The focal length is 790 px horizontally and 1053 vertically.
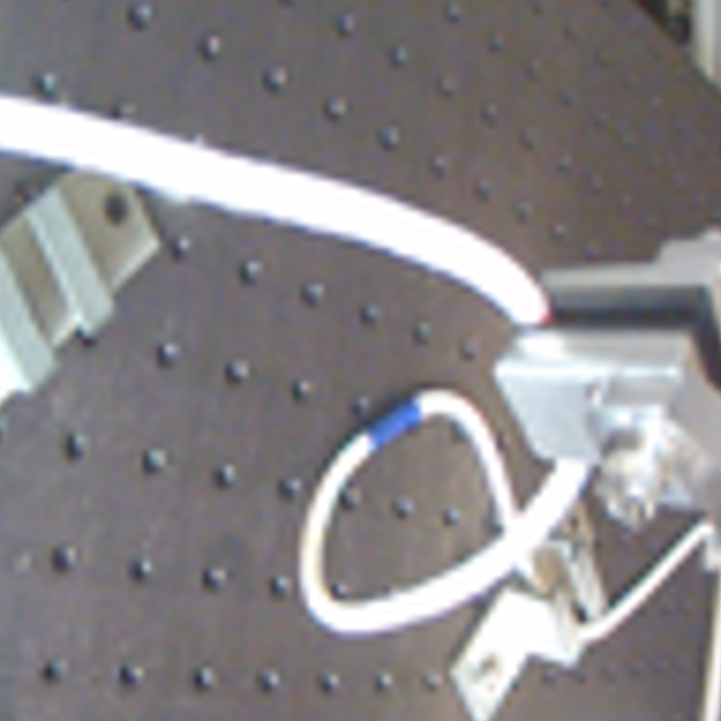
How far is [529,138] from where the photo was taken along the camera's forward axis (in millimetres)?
339

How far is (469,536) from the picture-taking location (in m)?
0.316

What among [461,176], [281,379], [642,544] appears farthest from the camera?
[642,544]

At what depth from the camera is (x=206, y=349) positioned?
24.5cm

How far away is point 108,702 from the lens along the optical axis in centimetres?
22.4

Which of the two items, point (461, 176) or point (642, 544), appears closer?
point (461, 176)

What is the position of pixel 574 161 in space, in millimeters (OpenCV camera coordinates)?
(100, -70, 357)

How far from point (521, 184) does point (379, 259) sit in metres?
0.085

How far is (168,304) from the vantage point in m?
0.237

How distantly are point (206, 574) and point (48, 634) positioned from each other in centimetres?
5.5

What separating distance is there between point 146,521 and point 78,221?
0.071 meters

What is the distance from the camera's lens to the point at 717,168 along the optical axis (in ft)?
1.462

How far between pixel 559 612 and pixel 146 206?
22.7 cm

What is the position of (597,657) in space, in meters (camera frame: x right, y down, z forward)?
(0.118, 0.111, 0.371)

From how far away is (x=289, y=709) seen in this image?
0.263 meters

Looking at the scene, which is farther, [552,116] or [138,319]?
[552,116]

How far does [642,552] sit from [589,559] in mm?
52

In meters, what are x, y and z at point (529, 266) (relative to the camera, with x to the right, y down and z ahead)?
(0.074, -0.031, 0.337)

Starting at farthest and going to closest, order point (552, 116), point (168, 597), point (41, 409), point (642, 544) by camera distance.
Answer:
point (642, 544) > point (552, 116) > point (168, 597) > point (41, 409)

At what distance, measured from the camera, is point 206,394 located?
245 mm

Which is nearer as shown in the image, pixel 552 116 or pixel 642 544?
pixel 552 116

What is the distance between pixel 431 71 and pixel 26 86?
158 mm

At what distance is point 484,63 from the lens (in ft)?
1.050
